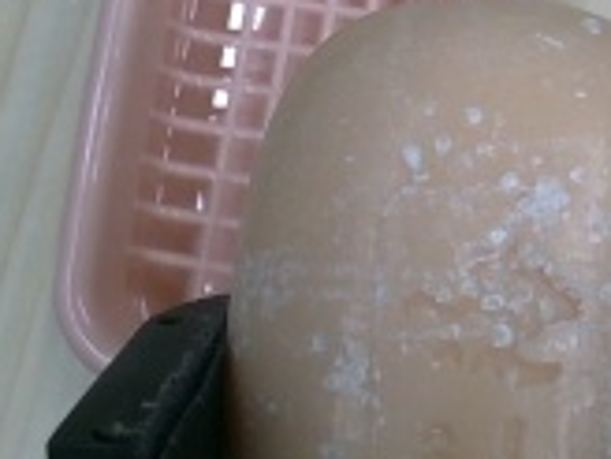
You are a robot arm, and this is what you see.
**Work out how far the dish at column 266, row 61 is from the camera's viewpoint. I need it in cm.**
18.3 centimetres

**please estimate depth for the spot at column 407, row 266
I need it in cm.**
7.4 centimetres

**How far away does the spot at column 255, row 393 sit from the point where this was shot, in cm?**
8.0 centimetres

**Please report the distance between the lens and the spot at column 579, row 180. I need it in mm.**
74 millimetres

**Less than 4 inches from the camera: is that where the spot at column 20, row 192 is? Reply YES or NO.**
NO

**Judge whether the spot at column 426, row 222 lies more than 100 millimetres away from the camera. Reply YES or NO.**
NO

